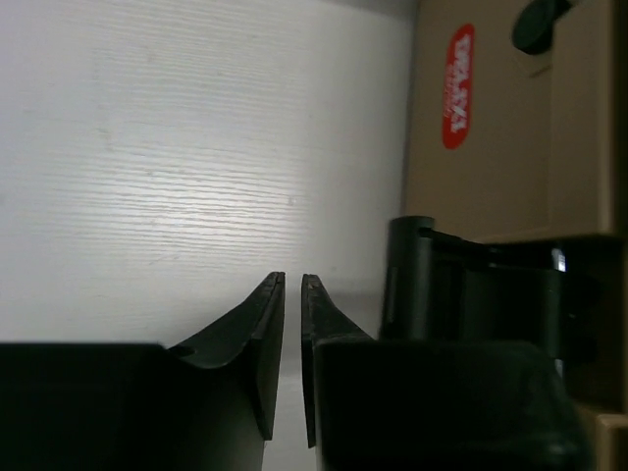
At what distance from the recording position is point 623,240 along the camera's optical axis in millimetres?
117

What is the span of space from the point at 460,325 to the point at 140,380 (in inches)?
5.29

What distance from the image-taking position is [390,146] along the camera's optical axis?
29.0 cm

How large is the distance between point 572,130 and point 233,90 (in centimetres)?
20.0

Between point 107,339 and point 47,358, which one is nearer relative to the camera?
point 47,358

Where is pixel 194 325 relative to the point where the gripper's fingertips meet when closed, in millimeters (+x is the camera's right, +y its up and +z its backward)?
(-63, -36, -87)

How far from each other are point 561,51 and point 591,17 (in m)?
0.012

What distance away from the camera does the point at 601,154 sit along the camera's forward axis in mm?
118

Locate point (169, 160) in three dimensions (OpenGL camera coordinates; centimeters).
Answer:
(-8.6, 4.9, -24.1)

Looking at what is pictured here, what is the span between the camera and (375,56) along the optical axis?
294 millimetres

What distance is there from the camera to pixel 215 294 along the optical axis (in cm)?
24.2

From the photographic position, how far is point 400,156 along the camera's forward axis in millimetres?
292

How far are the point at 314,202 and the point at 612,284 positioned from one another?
178 millimetres

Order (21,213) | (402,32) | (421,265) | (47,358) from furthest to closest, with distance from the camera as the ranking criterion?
(402,32) > (21,213) > (421,265) > (47,358)

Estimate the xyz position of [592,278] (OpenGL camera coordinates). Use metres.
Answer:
(0.094, -0.013, -0.125)

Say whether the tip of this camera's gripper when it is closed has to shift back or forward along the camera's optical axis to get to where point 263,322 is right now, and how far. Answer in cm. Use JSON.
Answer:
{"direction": "back", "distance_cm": 5.6}

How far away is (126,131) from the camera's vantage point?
0.235m

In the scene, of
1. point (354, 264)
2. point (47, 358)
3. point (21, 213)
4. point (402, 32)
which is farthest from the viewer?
point (402, 32)

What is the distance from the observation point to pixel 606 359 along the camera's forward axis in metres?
0.117

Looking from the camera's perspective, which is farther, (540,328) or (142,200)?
(142,200)

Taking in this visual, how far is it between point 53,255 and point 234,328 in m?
0.180

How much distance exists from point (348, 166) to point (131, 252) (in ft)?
0.510

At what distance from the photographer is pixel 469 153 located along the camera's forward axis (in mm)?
209

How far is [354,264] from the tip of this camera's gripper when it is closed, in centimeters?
12.9

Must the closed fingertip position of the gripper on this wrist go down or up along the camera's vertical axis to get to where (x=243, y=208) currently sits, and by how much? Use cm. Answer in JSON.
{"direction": "up", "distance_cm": 3.7}

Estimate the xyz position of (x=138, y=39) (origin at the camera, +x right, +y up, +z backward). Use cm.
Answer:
(-10.7, 12.7, -24.2)
